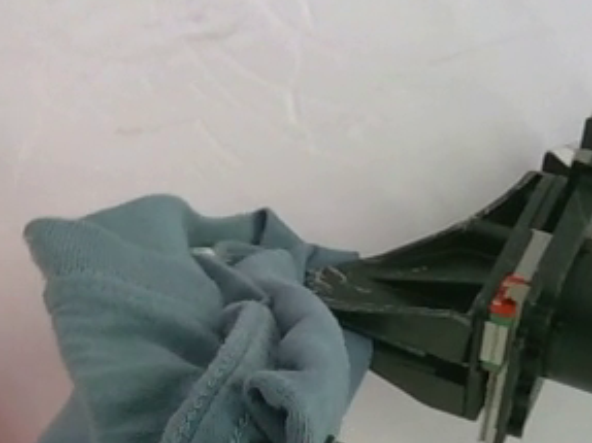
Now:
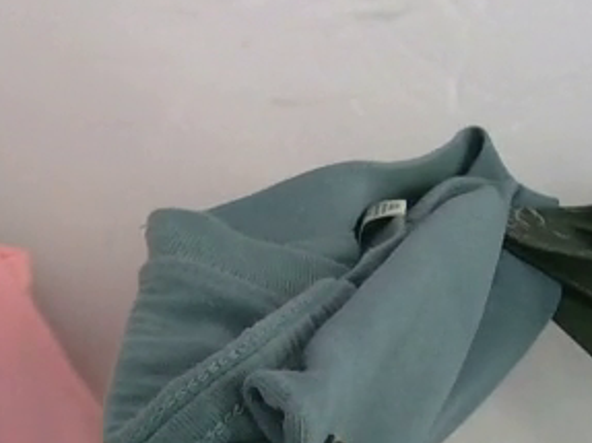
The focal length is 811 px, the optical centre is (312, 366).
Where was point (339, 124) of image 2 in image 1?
[185, 147]
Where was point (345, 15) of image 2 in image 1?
[177, 39]
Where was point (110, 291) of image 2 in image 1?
out of view
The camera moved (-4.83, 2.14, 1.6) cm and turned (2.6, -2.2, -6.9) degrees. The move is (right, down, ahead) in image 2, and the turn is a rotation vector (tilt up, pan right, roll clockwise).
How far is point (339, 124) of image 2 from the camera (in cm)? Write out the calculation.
In image 1: (185, 147)
Lens distortion: small
Without the rotation = (185, 147) rotated by (-2.6, 2.2, 6.9) degrees = (242, 175)
Parallax in x = 242 − 339 = -97 px
Pixels from centre = 242 − 312 = -70 px
Depth = (focal length × move right − pixels from centre × move ahead) ÷ parallax = (811 × (-4.83) − (-70) × 1.6) ÷ (-97) = (-3917.13 − (-112)) ÷ (-97) = -3805.13 ÷ (-97) = 39.2 cm
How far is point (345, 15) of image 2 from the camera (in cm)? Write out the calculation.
In image 1: (177, 39)
Lens distortion: small
Without the rotation = (177, 39) rotated by (-2.6, 2.2, 6.9) degrees = (248, 71)
Parallax in x = 248 − 345 = -97 px
Pixels from centre = 248 − 312 = -64 px
Depth = (focal length × move right − pixels from centre × move ahead) ÷ parallax = (811 × (-4.83) − (-64) × 1.6) ÷ (-97) = (-3917.13 − (-102.4)) ÷ (-97) = -3814.73 ÷ (-97) = 39.3 cm
